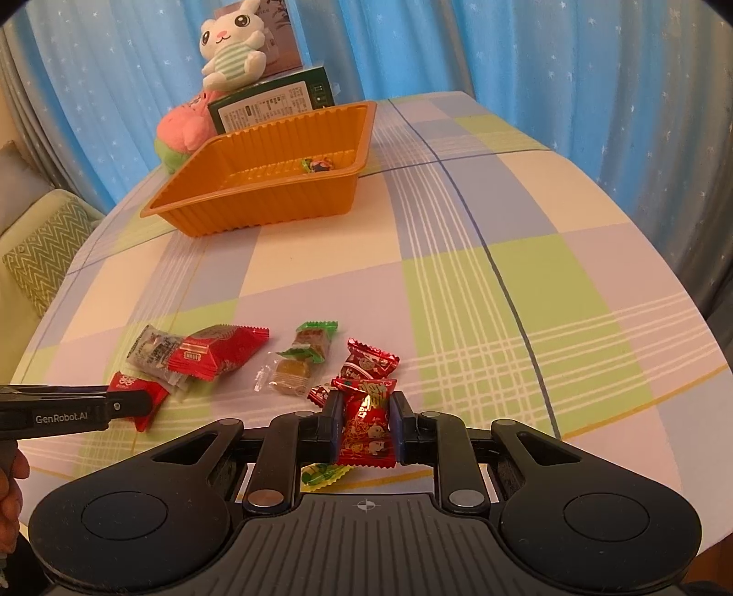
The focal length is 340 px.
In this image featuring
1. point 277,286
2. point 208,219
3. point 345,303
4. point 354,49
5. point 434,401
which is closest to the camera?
point 434,401

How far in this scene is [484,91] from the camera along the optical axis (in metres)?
0.669

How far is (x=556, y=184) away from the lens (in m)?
0.319

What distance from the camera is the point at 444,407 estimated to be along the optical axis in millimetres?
191

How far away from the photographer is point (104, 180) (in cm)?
105.8

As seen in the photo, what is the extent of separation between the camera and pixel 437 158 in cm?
39.7

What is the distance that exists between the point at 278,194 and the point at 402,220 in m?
0.122

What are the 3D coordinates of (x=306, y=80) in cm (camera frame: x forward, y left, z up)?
(44.0, 9.3, 37.0)

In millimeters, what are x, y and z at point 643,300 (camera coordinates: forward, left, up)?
(203, -217, 13)

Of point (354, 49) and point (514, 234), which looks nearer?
point (514, 234)

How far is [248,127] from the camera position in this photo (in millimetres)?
437

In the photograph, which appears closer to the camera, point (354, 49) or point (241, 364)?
point (241, 364)

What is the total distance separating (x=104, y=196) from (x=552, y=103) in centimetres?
167.1

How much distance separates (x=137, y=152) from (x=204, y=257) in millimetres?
1067

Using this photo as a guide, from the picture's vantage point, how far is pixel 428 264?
273 millimetres

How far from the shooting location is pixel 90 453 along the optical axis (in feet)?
0.673

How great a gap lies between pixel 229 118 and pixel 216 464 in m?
0.572
